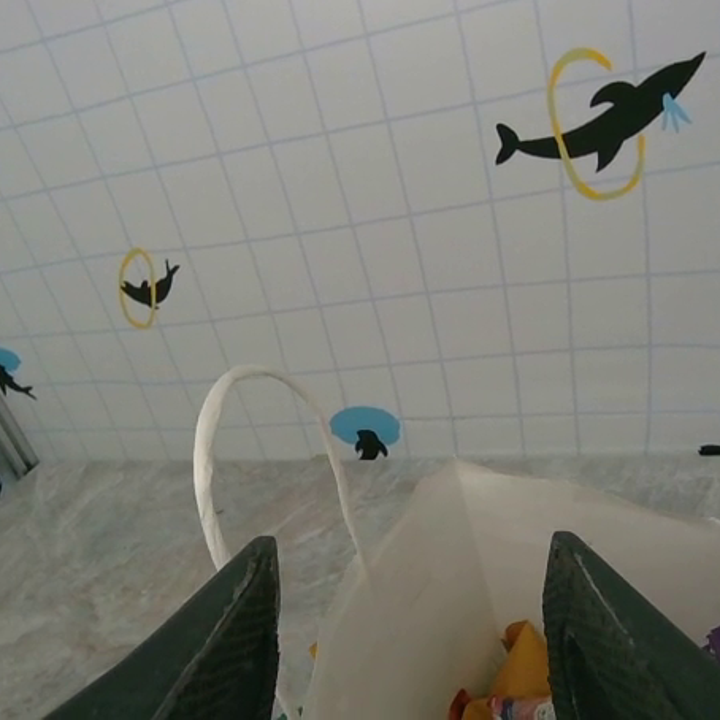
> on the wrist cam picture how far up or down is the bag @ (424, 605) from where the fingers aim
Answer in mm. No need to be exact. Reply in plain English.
Roughly 154 mm down.
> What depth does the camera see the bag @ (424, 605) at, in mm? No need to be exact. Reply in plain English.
About 275 mm from the camera.
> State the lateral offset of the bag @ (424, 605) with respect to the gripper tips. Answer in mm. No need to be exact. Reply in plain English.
Close to 7 mm right.
